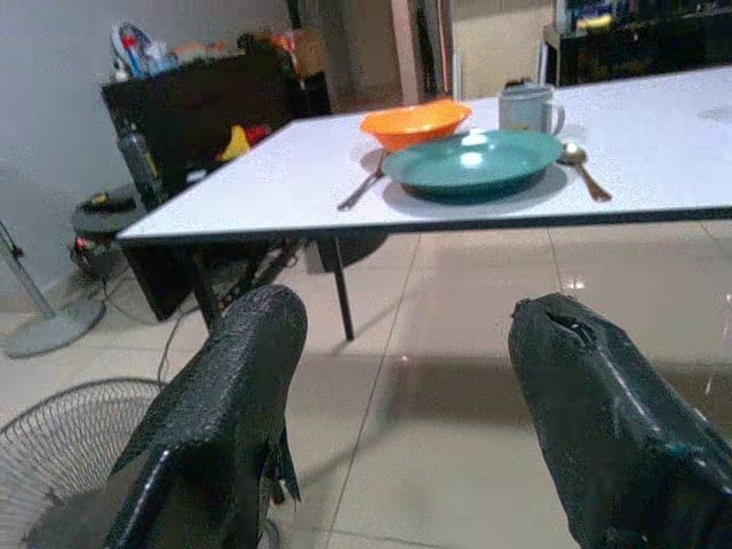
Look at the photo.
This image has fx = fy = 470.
**Please compare pixel x=223, y=428 and pixel x=558, y=301 and say which is nearer to the camera.**
pixel x=223, y=428

**Guess how far pixel x=535, y=220 is from the lens. (in inches) No need to be exact. Just the number.**
20

**How far is pixel x=190, y=434 from me, looking through this camera, in inches? No need to be exact. Just the number.**
2

**Work out how far pixel x=223, y=428 is from pixel x=591, y=184. (in inches) No need to be exact. Just the number.**
23

**Pixel x=195, y=394 and pixel x=591, y=184: how much farther off is the second one, in inches? No need to be exact. Just the number.**
19

